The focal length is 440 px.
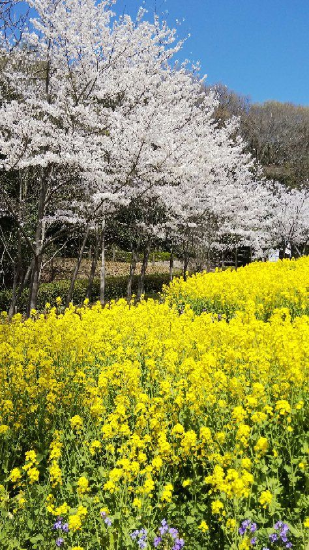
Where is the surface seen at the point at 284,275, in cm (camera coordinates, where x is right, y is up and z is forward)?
(308, -2, 1032)

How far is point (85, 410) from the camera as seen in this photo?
14.8ft

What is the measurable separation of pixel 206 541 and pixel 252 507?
0.41 metres

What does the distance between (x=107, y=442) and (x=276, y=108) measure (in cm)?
6965

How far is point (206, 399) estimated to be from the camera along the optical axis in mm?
3951

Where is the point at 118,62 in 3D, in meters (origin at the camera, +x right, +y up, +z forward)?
(-0.87, 5.13, 10.52)

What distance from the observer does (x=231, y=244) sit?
24125mm

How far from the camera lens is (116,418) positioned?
3.49 meters

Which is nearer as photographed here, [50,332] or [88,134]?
[50,332]

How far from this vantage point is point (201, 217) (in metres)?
17.0

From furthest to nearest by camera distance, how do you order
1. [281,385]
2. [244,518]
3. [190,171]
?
1. [190,171]
2. [281,385]
3. [244,518]

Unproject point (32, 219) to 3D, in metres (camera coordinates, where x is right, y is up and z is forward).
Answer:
(-4.49, 2.03, 16.09)

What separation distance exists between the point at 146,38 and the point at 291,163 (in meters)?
45.1

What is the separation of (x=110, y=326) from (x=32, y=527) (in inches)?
157

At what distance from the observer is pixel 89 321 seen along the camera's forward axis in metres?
7.14

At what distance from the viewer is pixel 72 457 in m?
4.01

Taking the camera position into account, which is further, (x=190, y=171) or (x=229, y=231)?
(x=229, y=231)

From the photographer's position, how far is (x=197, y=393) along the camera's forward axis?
4.15m

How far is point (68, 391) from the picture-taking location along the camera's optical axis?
4.96 meters

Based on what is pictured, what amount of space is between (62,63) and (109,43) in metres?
1.22

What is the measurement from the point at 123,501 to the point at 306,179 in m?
48.9

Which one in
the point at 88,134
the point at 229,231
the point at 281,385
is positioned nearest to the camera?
the point at 281,385

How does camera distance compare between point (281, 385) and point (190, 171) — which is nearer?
point (281, 385)
